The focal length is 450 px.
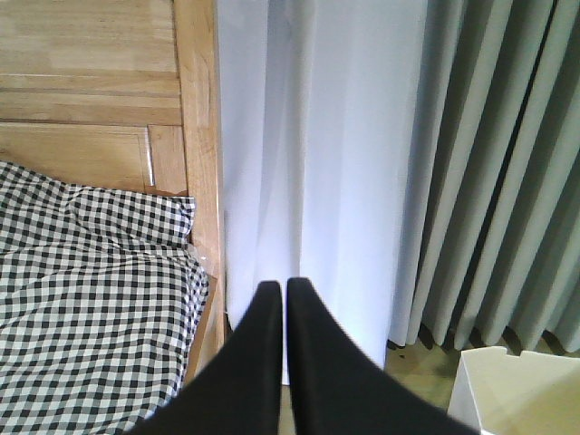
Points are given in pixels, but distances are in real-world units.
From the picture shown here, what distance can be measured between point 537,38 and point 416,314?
2.593ft

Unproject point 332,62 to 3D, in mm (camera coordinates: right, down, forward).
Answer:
(102, -266, 874)

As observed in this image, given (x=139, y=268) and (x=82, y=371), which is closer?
(x=82, y=371)

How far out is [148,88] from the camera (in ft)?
2.644

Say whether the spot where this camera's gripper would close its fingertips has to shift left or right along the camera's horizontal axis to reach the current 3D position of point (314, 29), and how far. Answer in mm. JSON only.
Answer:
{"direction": "right", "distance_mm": 64}

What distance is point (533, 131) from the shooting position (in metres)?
1.018

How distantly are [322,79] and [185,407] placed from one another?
855 millimetres

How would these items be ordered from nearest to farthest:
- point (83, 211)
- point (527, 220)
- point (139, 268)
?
1. point (139, 268)
2. point (83, 211)
3. point (527, 220)

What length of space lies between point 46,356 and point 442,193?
0.918 meters

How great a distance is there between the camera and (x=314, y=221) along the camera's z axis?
977 mm

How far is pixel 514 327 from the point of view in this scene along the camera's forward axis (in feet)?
4.688

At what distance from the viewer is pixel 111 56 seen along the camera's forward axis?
784 mm

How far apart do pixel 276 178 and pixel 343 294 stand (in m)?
0.326

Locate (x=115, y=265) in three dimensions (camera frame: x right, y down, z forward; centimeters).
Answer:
(-27.4, 11.0, 75.4)

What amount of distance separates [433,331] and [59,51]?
4.076ft

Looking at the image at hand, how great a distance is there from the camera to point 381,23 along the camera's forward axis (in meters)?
0.858

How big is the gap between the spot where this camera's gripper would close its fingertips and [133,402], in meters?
0.541

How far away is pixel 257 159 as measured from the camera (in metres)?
0.993

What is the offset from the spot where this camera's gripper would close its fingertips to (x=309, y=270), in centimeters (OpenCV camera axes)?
(6.7, 13.1, 89.2)

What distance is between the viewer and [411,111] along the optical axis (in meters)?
0.917

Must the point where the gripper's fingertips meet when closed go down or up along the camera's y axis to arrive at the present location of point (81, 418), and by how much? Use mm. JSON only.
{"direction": "down", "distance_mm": 232}

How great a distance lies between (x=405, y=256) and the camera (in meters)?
1.207

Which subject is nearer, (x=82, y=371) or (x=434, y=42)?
(x=82, y=371)

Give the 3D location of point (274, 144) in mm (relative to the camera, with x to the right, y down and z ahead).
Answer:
(-12, -119, 977)

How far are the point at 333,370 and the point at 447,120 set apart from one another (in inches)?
42.83

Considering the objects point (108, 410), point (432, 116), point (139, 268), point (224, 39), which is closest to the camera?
point (108, 410)

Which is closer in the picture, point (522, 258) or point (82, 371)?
point (82, 371)
